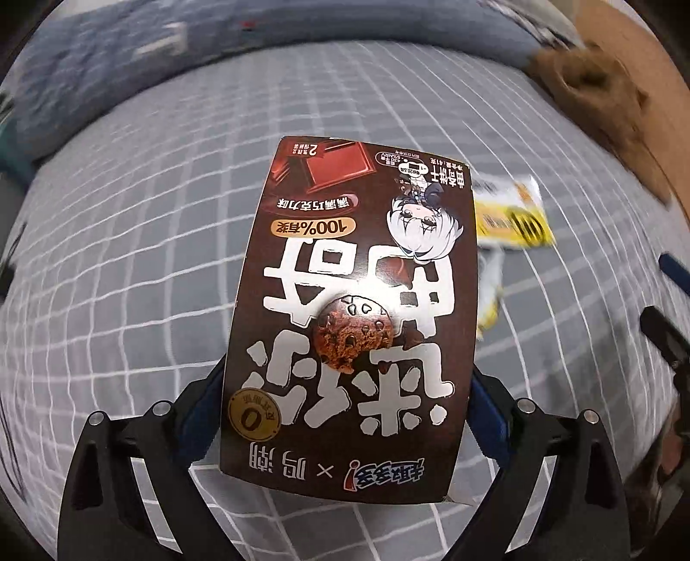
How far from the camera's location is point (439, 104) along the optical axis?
0.728 feet

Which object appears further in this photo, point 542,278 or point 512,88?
point 512,88

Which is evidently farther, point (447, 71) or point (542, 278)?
point (447, 71)

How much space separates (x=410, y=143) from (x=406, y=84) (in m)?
0.144

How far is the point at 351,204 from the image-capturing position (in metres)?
0.093

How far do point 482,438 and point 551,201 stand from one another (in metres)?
0.198

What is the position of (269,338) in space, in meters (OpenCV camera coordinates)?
(-0.023, 0.017, 0.080)

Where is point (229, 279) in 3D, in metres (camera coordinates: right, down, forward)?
(-0.058, -0.002, 0.126)

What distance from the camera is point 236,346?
8.1cm

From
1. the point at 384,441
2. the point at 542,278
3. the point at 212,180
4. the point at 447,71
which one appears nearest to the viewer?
the point at 384,441

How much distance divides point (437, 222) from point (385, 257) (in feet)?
0.083

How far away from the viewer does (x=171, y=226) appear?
0.464 ft

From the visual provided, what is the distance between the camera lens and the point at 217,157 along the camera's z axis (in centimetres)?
17.2

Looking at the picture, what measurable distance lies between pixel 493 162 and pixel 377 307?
184 mm

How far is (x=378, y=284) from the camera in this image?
8.5cm

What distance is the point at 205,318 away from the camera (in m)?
0.116

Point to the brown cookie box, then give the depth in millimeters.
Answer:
(349, 298), 83 millimeters

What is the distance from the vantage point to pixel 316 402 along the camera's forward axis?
7.4cm
